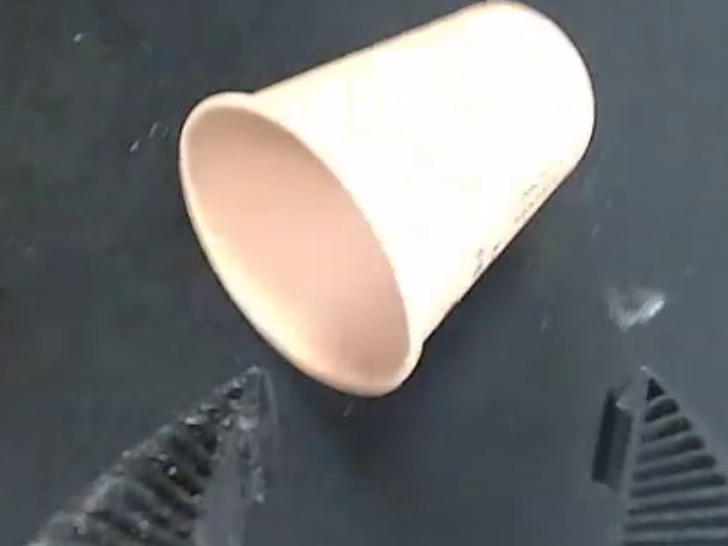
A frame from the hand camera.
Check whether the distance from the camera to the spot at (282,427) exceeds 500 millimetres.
No
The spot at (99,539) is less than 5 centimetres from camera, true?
No
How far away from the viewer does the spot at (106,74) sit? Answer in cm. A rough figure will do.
Approximately 20 centimetres
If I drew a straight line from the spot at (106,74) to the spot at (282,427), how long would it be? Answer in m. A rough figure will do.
Approximately 0.10 metres
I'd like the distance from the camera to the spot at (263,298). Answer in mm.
Approximately 200 millimetres
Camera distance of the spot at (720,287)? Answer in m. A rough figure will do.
Approximately 0.30 metres
